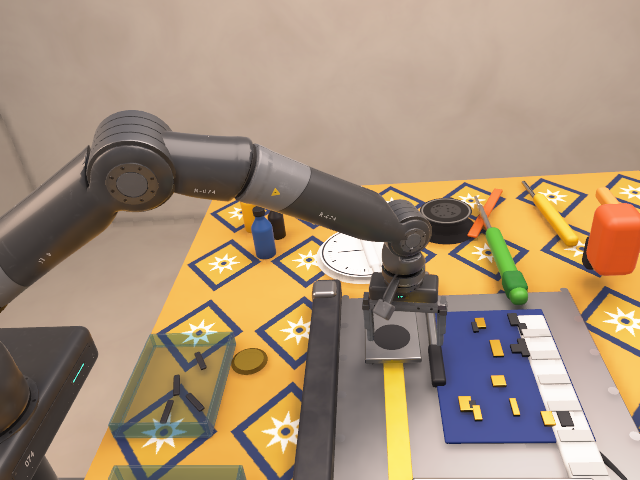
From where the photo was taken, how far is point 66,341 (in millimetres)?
1031

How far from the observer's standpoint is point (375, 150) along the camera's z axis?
9.051 feet

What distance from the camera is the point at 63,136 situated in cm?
282.3

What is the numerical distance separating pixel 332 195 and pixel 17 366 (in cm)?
66.8

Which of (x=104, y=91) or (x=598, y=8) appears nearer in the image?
(x=598, y=8)

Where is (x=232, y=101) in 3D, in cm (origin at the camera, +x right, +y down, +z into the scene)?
(-42.2, -66.7, 266.5)

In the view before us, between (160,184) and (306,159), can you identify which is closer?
(160,184)

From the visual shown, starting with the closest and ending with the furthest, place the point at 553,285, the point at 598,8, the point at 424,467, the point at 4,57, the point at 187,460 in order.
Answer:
the point at 424,467 → the point at 187,460 → the point at 553,285 → the point at 598,8 → the point at 4,57

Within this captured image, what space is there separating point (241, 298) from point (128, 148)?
2.081 feet

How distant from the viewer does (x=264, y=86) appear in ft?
8.579

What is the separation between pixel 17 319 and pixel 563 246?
2.250 metres

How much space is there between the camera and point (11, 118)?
2786 mm

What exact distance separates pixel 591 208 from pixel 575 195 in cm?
7.2

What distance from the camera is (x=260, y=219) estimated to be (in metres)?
1.287

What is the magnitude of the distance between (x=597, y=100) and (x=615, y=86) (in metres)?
0.091

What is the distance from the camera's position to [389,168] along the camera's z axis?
2808mm

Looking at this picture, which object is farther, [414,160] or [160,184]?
[414,160]

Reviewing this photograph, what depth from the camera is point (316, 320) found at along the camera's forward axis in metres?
1.049

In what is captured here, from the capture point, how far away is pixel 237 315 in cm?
117.1

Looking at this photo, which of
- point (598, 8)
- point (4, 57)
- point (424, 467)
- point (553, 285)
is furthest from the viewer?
point (4, 57)

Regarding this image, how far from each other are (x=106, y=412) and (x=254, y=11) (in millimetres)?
1746

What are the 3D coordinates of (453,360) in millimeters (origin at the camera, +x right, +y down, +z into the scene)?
(235, 212, 973)

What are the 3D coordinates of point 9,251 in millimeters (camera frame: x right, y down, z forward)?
(-389, 14, 692)
